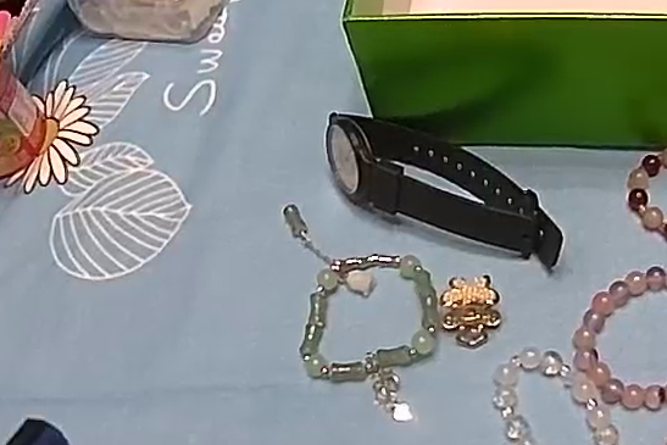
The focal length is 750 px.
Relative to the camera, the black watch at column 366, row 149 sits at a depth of 29.2 cm.
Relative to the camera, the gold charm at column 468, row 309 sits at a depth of 26.7 cm.
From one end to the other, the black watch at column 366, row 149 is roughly 9.7 cm.
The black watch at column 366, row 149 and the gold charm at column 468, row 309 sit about 7.4 cm from each other.
